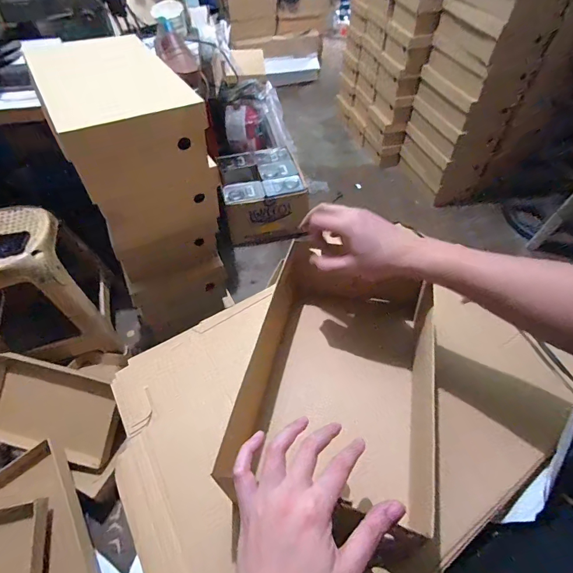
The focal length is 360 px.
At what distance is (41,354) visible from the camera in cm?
102.2

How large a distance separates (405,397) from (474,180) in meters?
1.364

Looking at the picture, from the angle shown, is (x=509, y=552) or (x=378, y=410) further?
(x=378, y=410)

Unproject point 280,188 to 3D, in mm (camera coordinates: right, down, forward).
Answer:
(-24, -383, 1384)

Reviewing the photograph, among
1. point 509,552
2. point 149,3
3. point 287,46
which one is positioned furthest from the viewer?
point 287,46

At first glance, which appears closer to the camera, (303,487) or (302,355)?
(303,487)

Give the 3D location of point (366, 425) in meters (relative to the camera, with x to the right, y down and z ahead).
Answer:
(0.105, 0.180, 0.483)

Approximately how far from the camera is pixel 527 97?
126.3 cm

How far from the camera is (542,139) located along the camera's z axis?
4.473ft

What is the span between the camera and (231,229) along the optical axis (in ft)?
4.692

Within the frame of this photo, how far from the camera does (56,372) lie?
1012 millimetres

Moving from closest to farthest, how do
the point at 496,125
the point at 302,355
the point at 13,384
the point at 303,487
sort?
the point at 303,487, the point at 302,355, the point at 13,384, the point at 496,125

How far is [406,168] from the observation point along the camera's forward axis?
169.4 cm

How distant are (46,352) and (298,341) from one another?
0.848 meters

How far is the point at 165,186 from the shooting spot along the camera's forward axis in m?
0.627

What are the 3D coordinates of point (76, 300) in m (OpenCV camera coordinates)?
(-0.599, 0.037, 1.024)

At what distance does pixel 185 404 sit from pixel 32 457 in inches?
25.34

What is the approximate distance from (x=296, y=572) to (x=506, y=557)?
0.245 metres

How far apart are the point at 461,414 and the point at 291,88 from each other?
237.1cm

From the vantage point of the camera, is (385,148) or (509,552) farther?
(385,148)

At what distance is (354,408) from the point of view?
19.53 inches

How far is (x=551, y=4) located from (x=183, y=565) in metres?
1.590

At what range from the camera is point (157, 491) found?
442 millimetres
